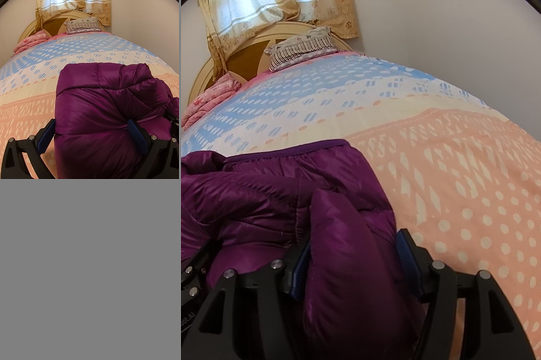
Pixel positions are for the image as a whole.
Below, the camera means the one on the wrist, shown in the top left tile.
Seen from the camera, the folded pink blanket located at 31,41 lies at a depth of 0.86 m.
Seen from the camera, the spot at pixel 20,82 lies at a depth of 0.25 m.
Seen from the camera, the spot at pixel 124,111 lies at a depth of 0.09 m.
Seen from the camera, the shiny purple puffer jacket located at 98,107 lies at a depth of 0.09 m.
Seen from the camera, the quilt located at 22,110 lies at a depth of 0.15 m.
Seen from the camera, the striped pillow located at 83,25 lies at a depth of 1.07 m.
